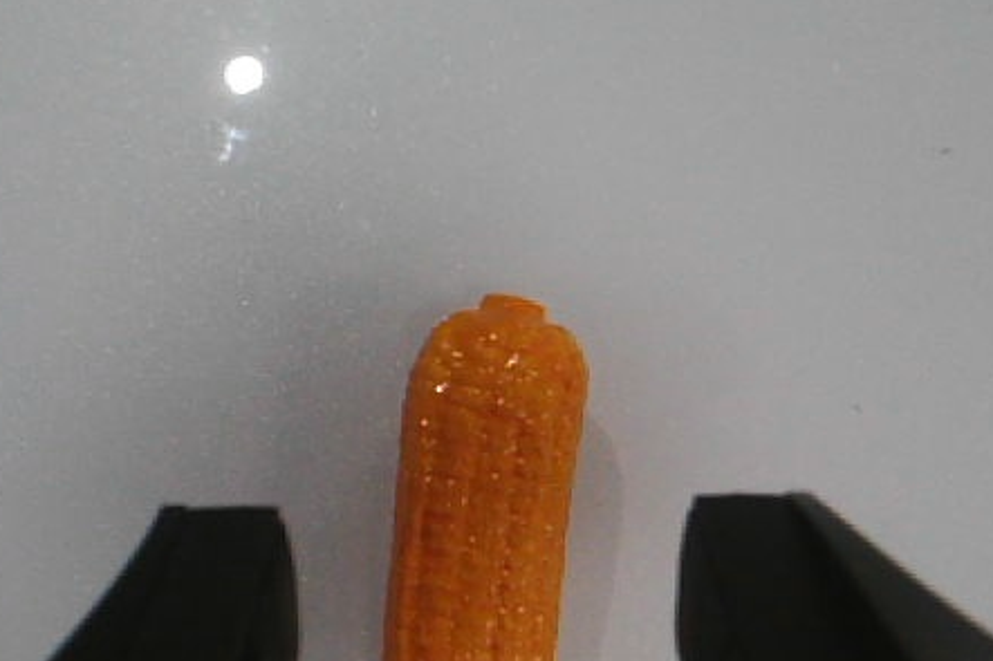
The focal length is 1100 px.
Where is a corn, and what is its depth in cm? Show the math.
Pixel: (483, 556)
Edges: (390, 563), (564, 582)
Size in the image = √((564 - 390)² + (582 - 563)²) = 175 px
Actual size ≈ 4.1 cm
Distance from the camera = focal length · actual size / size in the image = 1100 · 4.1 / 175 = 25.8 cm
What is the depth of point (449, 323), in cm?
27.4
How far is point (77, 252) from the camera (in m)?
0.320
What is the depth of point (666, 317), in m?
0.311
